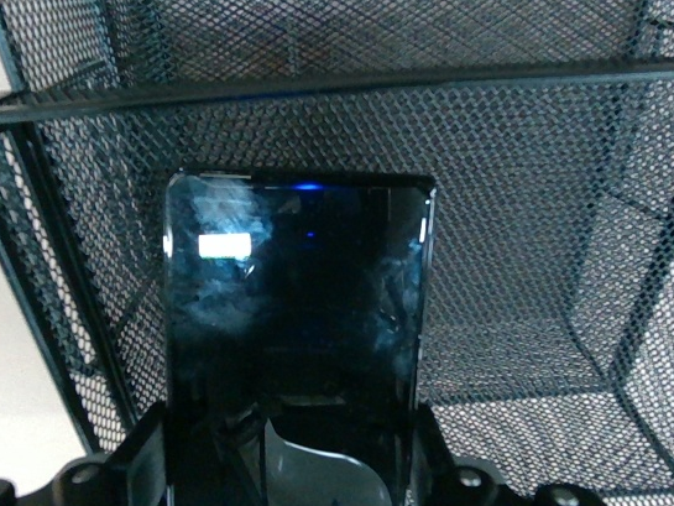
the spot at x=658, y=433 depth (metres) = 0.24
lens-to-spot at x=141, y=94 distance (metres) = 0.10
the spot at x=132, y=9–the spot at x=71, y=358 distance (metres) = 0.16
distance to the spot at x=546, y=58 minus distance to the spot at x=42, y=297 (metres) = 0.12
